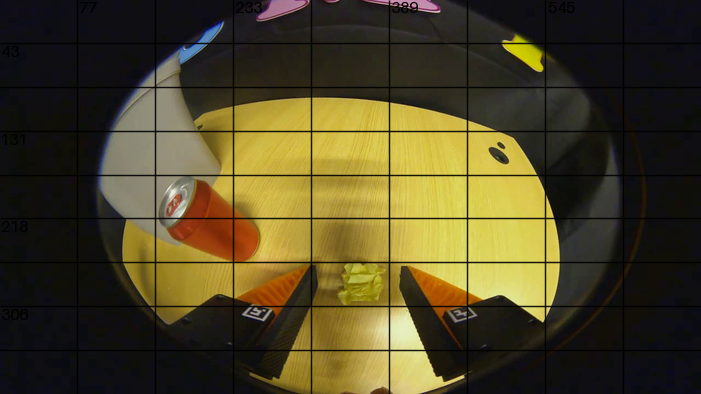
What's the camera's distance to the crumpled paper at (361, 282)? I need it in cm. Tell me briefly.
12.9 centimeters.

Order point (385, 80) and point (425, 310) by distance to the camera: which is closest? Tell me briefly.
Point (425, 310) is the nearer one.

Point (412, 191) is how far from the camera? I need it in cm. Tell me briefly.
19.8 centimeters, roughly.

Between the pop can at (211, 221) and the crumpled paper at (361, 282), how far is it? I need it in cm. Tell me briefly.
Around 12.9 centimeters.

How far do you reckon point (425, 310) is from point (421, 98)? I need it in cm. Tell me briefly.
47.9 centimeters or so.

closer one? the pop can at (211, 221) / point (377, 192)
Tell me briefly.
The pop can at (211, 221).

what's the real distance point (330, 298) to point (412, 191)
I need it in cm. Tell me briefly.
Just about 15.8 centimeters.

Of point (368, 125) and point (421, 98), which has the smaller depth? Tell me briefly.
Pretty sure it's point (368, 125).

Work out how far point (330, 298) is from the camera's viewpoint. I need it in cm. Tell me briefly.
Close to 13.2 centimeters.

